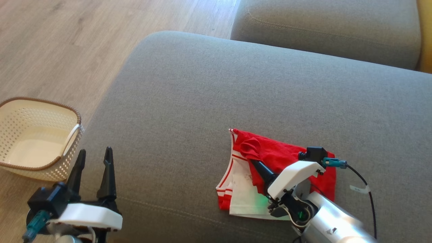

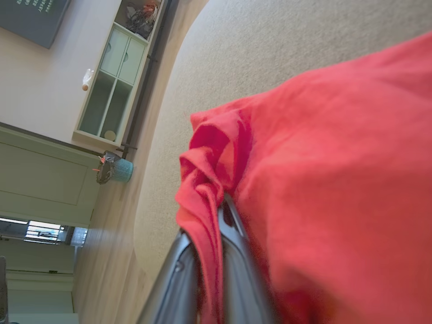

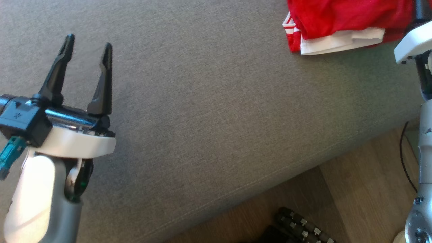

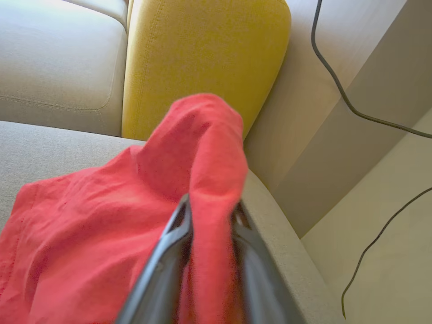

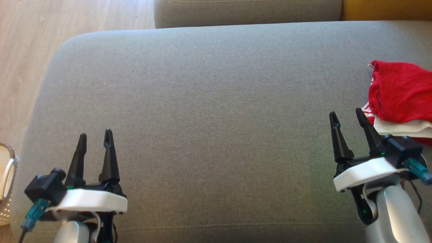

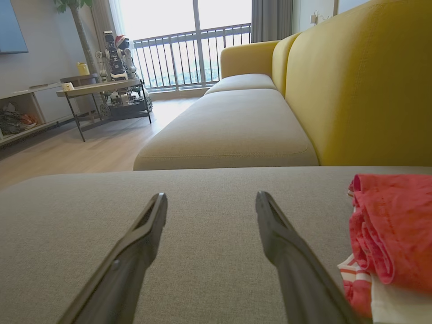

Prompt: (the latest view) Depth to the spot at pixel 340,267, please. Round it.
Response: I'd estimate 0.2 m.

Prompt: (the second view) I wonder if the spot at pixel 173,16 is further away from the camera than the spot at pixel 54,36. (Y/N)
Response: Y

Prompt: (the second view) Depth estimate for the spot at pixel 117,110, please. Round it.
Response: Roughly 2.0 m.

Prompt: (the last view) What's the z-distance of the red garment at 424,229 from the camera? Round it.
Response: 0.2 m, roughly.

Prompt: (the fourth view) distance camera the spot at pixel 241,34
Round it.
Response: About 0.4 m from the camera.

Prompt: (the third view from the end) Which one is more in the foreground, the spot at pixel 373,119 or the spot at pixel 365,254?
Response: The nearer one is the spot at pixel 373,119.

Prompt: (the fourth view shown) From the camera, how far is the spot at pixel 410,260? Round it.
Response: About 0.4 m.

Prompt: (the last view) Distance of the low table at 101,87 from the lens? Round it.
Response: Looks like 2.0 m.

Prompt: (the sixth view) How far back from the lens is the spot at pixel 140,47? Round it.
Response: Approximately 4.0 m.

